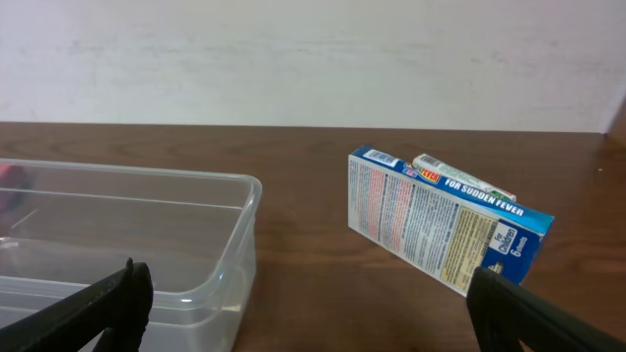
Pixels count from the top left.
Camera distance of the spot at pixel (x=122, y=30), in cm? Answer in a sentence.
The spot at pixel (x=122, y=30) sits about 52.4 centimetres away.
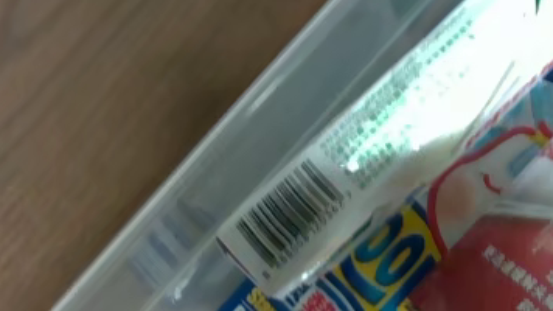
Camera distance of the spot at pixel (x=446, y=39), in cm? Answer in a sentence.
The spot at pixel (x=446, y=39) sits about 12.7 centimetres away.
